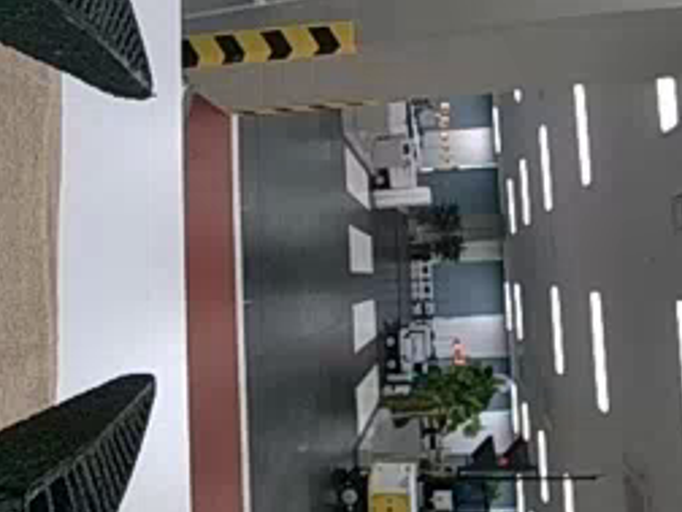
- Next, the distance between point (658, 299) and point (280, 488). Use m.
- ~3.08m
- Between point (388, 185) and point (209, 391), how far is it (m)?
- ~6.96m
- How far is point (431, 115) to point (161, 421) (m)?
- ~9.70m
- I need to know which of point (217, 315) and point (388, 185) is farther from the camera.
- point (388, 185)
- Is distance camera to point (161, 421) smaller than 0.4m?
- no
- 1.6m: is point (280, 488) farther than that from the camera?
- yes
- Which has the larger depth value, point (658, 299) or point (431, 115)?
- point (431, 115)
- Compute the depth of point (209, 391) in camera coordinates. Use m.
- ~2.88m
